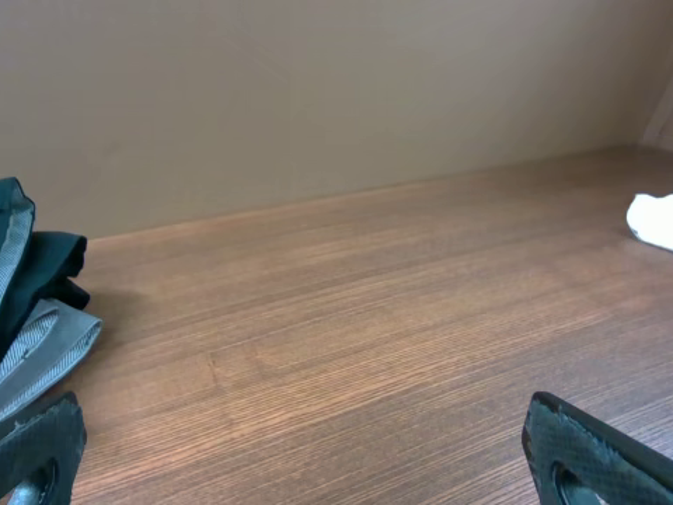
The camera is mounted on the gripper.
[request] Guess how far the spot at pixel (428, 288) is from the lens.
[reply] 18.4 in
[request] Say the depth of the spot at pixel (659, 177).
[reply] 30.5 in
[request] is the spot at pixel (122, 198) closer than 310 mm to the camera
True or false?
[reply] false
